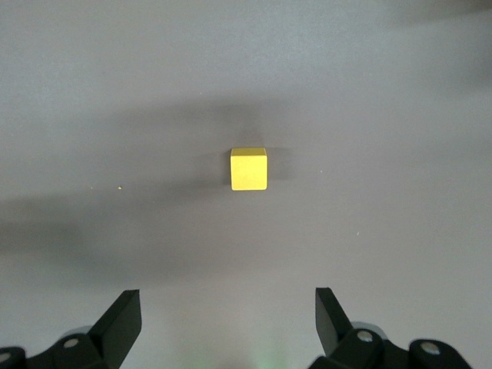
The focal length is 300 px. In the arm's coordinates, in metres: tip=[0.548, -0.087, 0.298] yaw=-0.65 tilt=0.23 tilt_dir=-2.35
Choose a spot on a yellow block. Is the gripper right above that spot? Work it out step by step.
Yellow block: at (249, 167)
Going straight down, the gripper lands at: (243, 165)
Offset right in the image ≈ 0.008 m
Offset up in the image ≈ -0.004 m
Image right, in the arm's axes = (cos(yaw), sin(yaw)) = (cos(-0.65), sin(-0.65)) = (0.796, -0.605)
Image up, in the arm's axes = (-sin(yaw), cos(yaw)) = (0.605, 0.796)
Move = offset right · image right + offset up · image up = 0.008 · (0.796, -0.605) + (-0.004) · (0.605, 0.796) = (0.004, -0.008) m
Goal = tip + move = (0.548, -0.087) + (0.004, -0.008) = (0.552, -0.095) m
Length of the move = √(0.004² + (-0.008)²) = 0.009 m
Lined up (within 0.02 m)? 0.009 < 0.02, so yes
